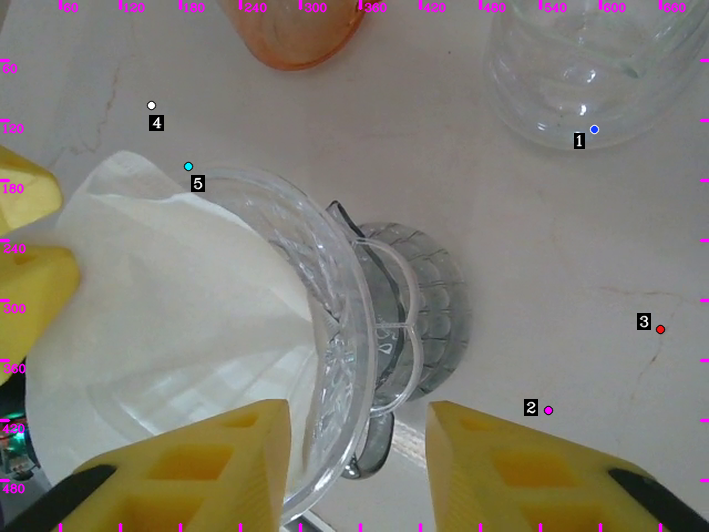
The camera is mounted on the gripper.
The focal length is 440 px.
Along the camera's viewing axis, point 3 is twenty-three centimetres out.
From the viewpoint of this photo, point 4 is thirty-eight centimetres away.
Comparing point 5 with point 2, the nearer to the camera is point 2.
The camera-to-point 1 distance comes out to twenty-four centimetres.
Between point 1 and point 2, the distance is sixteen centimetres.
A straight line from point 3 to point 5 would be thirty-four centimetres long.
